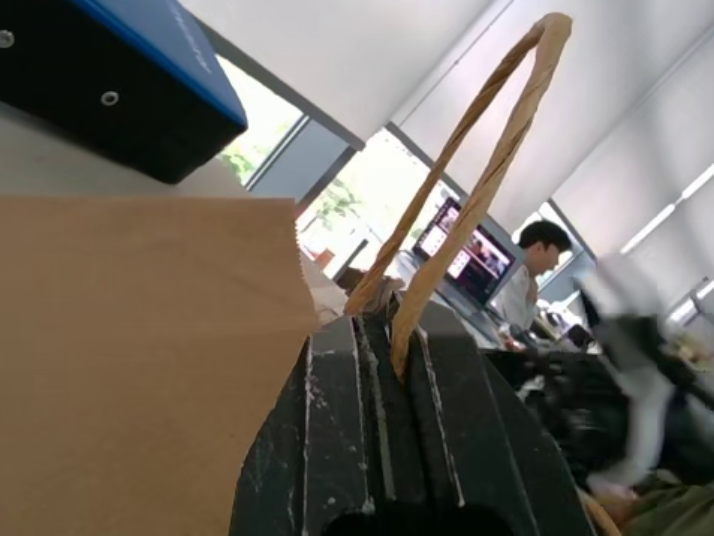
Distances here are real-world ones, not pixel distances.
dist the point at column 505, row 387 to the point at column 678, row 479:
35 centimetres
the point at column 139, row 139 camera depth:
49 centimetres
d(the point at column 139, row 139, the point at column 90, row 3):
13 centimetres
farther from camera (the point at column 90, row 3 vs the point at column 129, row 113):
The point at column 129, row 113
the point at column 704, row 464 depth value:
31 centimetres
depth to the point at column 505, row 387:
7 centimetres
estimated depth of the point at column 512, row 399:
7 centimetres
